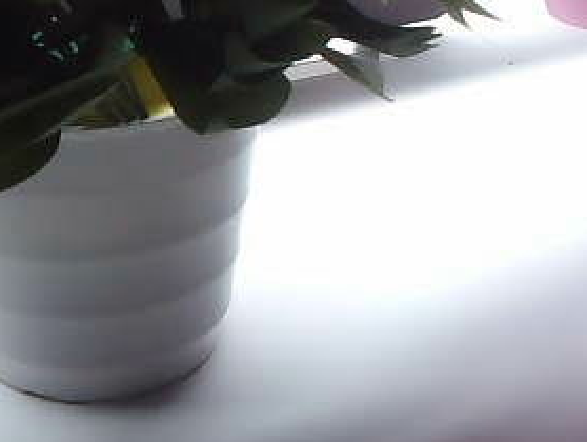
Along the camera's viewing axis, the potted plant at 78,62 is 11 inches out.
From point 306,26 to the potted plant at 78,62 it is 3 inches.
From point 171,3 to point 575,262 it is 13 inches.
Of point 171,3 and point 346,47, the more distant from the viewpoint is point 346,47.
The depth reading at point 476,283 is 20 inches.
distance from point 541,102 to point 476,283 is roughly 12 inches
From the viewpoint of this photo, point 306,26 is 11 inches away.
